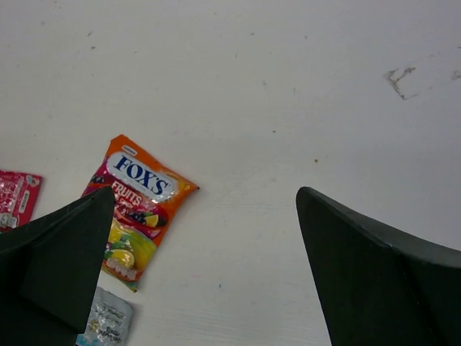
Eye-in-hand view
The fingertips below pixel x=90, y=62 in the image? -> Yes.
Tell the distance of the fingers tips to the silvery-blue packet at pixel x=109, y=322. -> My estimate: 32 cm.
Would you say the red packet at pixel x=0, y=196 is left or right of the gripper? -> Left for the red packet at pixel x=0, y=196.
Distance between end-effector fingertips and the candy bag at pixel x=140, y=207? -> The gap is 25 cm.
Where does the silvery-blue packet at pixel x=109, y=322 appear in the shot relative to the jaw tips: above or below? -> In the shot, the silvery-blue packet at pixel x=109, y=322 is below the jaw tips.
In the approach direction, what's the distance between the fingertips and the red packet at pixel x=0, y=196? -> 16 cm or so.
